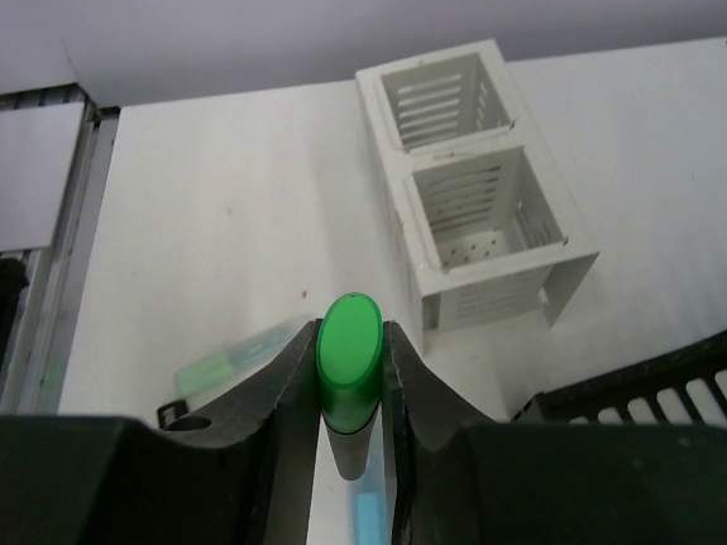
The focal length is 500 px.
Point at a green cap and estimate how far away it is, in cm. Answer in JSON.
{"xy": [350, 334], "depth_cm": 12.4}
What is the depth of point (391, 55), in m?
0.55
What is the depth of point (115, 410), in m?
0.40
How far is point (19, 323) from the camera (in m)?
0.45
